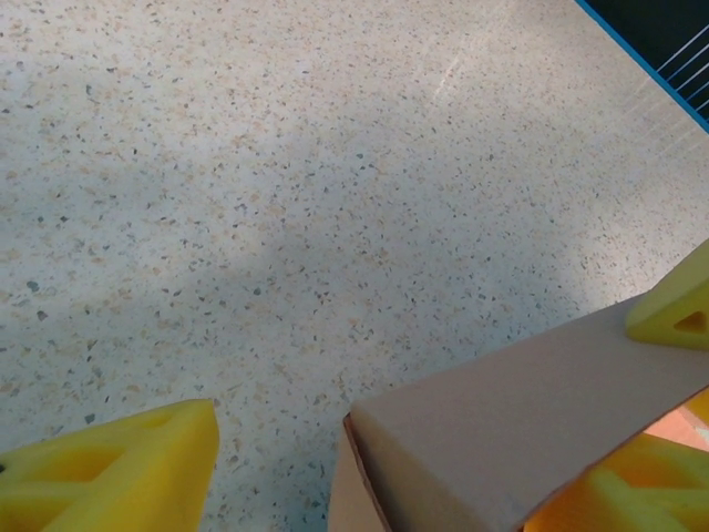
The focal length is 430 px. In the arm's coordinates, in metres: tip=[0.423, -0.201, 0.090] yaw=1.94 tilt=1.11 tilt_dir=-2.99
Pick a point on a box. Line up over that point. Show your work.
Box: at (471, 446)
Spot straight below the gripper: (360, 423)
Error right in the picture ≈ 0.006 m
Error up in the picture ≈ -0.009 m
Picture right, in the arm's axes = (cos(yaw), sin(yaw)) = (cos(1.94), sin(1.94)) = (-0.361, 0.933)
Picture up, in the arm's axes = (-sin(yaw), cos(yaw)) = (-0.933, -0.361)
Move = error right · picture right + error up · picture up = 0.006 · (-0.361, 0.933) + (-0.009) · (-0.933, -0.361) = (0.006, 0.009) m
New position = tip + move = (0.423, -0.201) + (0.006, 0.009) = (0.429, -0.192) m
Distance to move = √(0.006² + 0.009²) = 0.011 m
Already lined up (within 0.02 m)? 0.011 < 0.02, so yes
